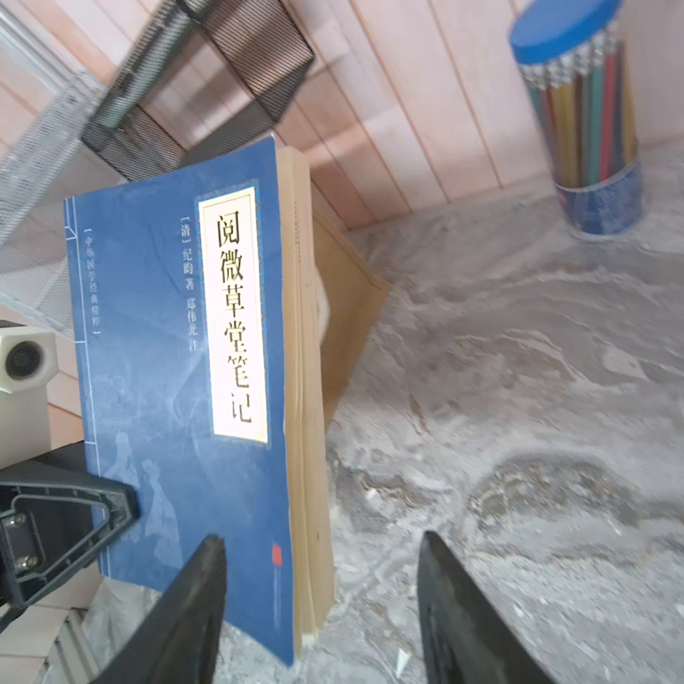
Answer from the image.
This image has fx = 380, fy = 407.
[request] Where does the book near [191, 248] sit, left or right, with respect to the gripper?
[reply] left
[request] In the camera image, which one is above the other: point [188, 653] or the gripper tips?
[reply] the gripper tips
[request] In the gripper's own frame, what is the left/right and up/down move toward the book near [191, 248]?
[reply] left 6.3 centimeters and up 4.4 centimeters
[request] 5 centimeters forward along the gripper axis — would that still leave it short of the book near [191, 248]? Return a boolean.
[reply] true
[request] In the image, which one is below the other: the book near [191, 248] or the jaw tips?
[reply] the jaw tips
